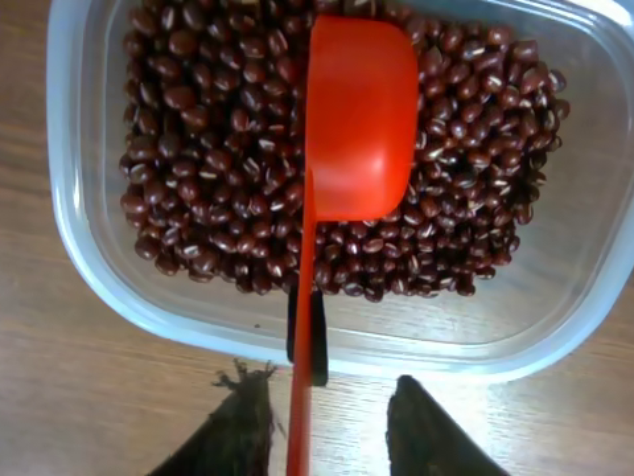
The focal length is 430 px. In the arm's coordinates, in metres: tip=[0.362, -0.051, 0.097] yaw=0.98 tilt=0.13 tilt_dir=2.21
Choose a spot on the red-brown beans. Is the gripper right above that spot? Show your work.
Red-brown beans: pixel (209, 158)
Spot straight below the gripper: (329, 290)
Gap right in the image ≈ -0.035 m
Gap up in the image ≈ 0.046 m
Image right, in the arm's axes = (cos(yaw), sin(yaw)) = (cos(0.98), sin(0.98)) = (0.557, 0.830)
Image up, in the arm's axes = (-sin(yaw), cos(yaw)) = (-0.830, 0.557)
Move = gap right × image right + gap up × image up = -0.035 × (0.557, 0.830) + 0.046 × (-0.830, 0.557) = (-0.058, -0.003) m
New position = tip + move = (0.362, -0.051) + (-0.058, -0.003) = (0.304, -0.054) m
Length of the move = √((-0.058)² + (-0.003)²) = 0.058 m
Lined up (within 0.02 m)? 0.058 ≥ 0.02, so no
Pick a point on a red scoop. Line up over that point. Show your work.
Red scoop: pixel (359, 119)
Spot straight below the gripper: (329, 290)
Gap right in the image ≈ 0.007 m
Gap up in the image ≈ 0.058 m
Image right, in the arm's axes = (cos(yaw), sin(yaw)) = (cos(0.98), sin(0.98)) = (0.557, 0.830)
Image up, in the arm's axes = (-sin(yaw), cos(yaw)) = (-0.830, 0.557)
Move = gap right × image right + gap up × image up = 0.007 × (0.557, 0.830) + 0.058 × (-0.830, 0.557) = (-0.044, 0.038) m
New position = tip + move = (0.362, -0.051) + (-0.044, 0.038) = (0.318, -0.013) m
Length of the move = √((-0.044)² + 0.038²) = 0.058 m
Lined up before moving (within 0.02 m)? 0.058 ≥ 0.02, so no
